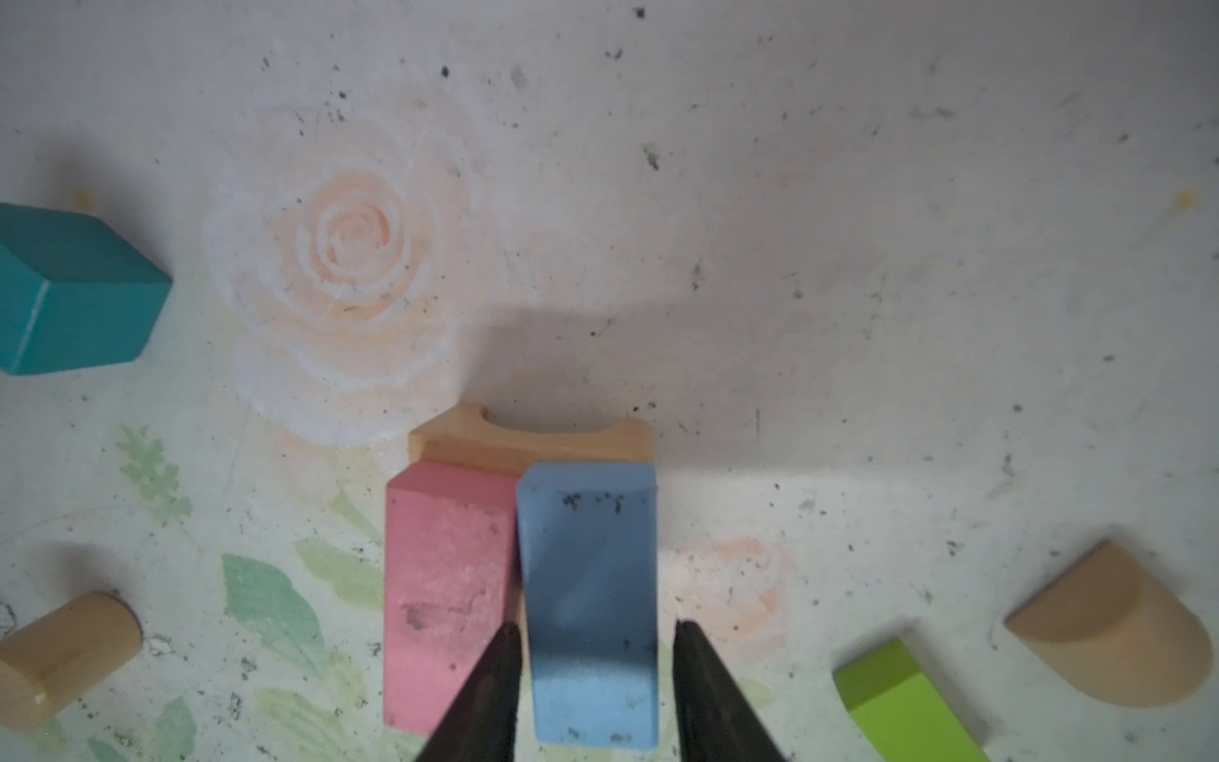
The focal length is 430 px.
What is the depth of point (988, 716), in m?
0.137
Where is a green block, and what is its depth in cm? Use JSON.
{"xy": [899, 710], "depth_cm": 12.5}
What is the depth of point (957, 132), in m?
0.103
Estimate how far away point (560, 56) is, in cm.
10.8
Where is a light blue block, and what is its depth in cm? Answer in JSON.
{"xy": [586, 506], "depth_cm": 8.6}
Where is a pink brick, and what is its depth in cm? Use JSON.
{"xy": [451, 506], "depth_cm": 8.9}
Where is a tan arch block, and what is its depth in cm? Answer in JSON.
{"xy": [1098, 625], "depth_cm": 11.1}
